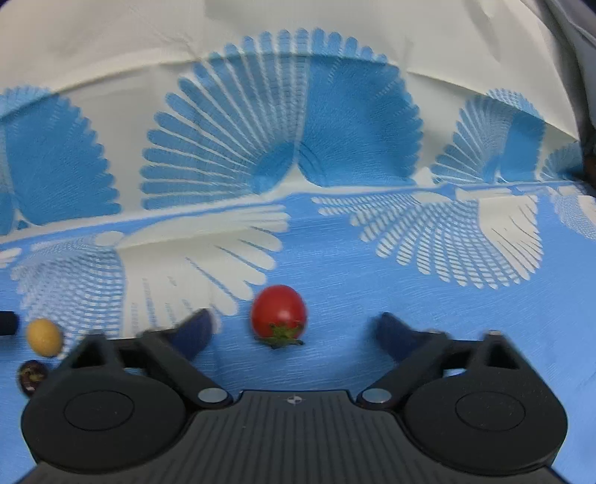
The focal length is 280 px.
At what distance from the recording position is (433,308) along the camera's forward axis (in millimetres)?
160

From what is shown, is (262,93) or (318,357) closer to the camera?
(318,357)

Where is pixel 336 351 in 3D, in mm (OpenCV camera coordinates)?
(22, 54, 141)

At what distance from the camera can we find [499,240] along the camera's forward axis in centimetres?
20.6

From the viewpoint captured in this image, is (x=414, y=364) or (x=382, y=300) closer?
(x=414, y=364)

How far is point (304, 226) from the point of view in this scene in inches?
8.27

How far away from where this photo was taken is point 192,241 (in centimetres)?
19.9

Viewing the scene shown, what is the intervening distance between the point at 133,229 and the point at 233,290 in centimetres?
11.5

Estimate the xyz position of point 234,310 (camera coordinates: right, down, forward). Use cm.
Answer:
(-3.6, 3.6, 15.9)

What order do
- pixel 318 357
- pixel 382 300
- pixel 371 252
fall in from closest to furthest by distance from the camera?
pixel 318 357 < pixel 382 300 < pixel 371 252

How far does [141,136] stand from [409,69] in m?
0.25

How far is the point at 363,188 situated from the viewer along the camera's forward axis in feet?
0.84

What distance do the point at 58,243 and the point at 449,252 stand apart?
13.53 inches

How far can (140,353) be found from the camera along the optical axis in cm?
7.6

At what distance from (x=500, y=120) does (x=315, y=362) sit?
1.188 feet

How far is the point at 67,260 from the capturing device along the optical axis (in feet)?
0.59

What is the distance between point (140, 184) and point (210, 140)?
0.242 feet

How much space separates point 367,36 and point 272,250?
205mm

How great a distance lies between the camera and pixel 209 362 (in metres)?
0.13

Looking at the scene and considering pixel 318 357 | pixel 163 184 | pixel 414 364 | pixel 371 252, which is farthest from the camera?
pixel 163 184

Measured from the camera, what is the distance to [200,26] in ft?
0.53

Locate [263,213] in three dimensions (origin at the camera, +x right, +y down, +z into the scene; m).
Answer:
(-0.026, -0.029, 0.224)

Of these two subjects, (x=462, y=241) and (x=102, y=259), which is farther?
(x=462, y=241)
